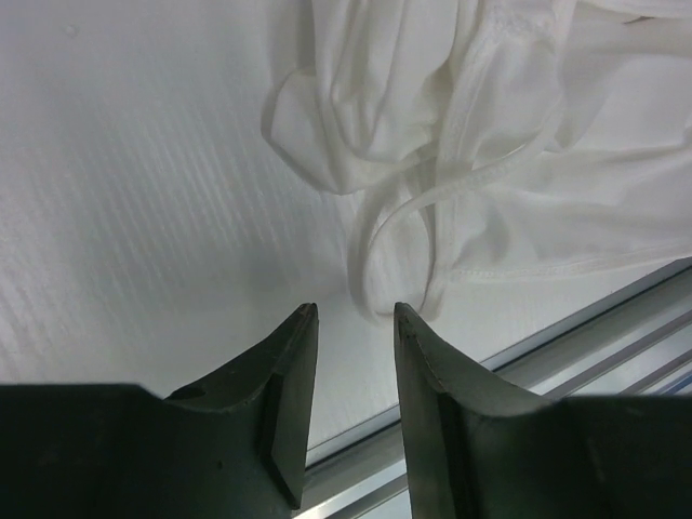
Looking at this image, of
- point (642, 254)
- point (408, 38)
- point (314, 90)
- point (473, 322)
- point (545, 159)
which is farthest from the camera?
point (642, 254)

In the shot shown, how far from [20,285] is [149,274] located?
0.036 meters

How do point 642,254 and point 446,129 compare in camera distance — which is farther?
point 642,254

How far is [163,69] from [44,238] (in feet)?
0.201

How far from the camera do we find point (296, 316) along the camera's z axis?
0.424 ft

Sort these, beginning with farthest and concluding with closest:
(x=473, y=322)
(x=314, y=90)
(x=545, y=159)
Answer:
(x=473, y=322), (x=545, y=159), (x=314, y=90)

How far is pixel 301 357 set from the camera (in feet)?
0.343

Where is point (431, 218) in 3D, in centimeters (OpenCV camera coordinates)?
(3.3, -1.7, 17.2)

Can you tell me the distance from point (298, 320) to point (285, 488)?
0.163ft

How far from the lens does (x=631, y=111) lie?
160 millimetres

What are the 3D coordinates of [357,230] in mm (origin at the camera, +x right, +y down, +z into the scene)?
(2, -11, 161)

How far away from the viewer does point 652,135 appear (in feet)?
0.561

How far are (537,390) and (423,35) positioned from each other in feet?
0.626

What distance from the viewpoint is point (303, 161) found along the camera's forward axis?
5.63 inches

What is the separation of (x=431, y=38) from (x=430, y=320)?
11.3 cm

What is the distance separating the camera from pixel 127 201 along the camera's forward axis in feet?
0.426

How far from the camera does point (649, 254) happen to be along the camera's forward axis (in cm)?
23.4

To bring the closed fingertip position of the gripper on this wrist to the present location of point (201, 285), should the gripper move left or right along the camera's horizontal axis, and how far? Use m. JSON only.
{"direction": "left", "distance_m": 0.052}

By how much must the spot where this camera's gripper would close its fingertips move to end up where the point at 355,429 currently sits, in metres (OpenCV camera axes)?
(0.001, 0.056, 0.038)

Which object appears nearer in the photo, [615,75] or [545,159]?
[615,75]

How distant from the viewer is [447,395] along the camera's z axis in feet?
0.236

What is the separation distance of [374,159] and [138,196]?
0.243 ft

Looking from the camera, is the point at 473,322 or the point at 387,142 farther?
the point at 473,322

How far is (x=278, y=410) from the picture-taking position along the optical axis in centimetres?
7.4

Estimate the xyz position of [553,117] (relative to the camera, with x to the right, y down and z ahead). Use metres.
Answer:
(0.064, -0.045, 0.133)

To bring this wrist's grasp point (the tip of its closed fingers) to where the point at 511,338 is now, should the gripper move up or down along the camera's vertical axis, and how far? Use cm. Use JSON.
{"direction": "down", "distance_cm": 2.0}

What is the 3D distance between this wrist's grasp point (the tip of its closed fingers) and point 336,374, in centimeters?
3.9
